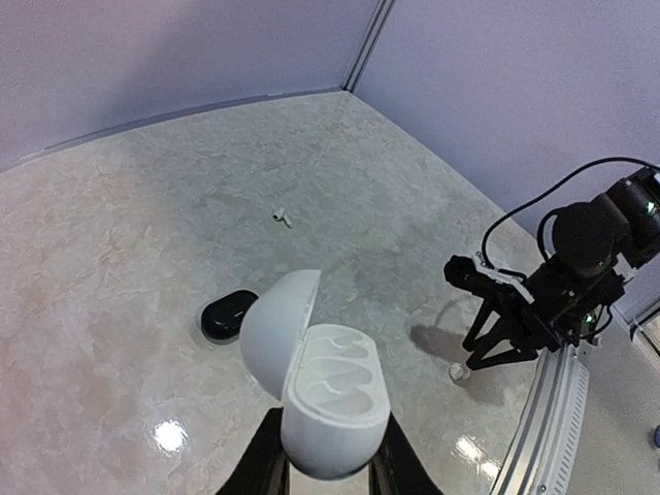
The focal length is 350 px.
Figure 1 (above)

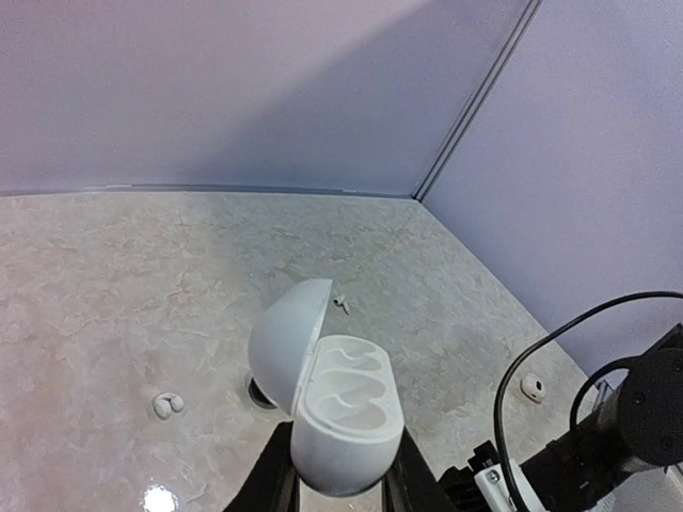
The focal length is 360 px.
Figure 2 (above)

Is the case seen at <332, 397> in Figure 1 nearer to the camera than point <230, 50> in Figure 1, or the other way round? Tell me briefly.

The case seen at <332, 397> in Figure 1, it seems.

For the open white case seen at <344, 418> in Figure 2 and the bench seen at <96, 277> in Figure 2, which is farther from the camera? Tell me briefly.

The farther one is the bench.

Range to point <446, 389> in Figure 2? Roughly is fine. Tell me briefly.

Maybe 19 inches.

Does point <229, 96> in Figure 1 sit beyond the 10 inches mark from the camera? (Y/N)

Y.

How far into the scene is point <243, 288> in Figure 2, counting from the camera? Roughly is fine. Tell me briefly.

Roughly 18 inches from the viewpoint.

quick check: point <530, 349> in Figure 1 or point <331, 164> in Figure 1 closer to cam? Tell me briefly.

Point <530, 349> in Figure 1, I think.

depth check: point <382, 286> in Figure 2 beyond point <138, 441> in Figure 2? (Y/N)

Y.

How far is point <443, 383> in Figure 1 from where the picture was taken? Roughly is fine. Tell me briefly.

Its depth is about 15 inches.

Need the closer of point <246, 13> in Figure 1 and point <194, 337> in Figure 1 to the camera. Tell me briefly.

point <194, 337> in Figure 1

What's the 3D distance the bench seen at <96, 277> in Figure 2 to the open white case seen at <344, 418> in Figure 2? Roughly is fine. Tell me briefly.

That's roughly 16 inches.

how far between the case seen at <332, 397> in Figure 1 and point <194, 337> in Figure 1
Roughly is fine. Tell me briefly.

About 11 inches.

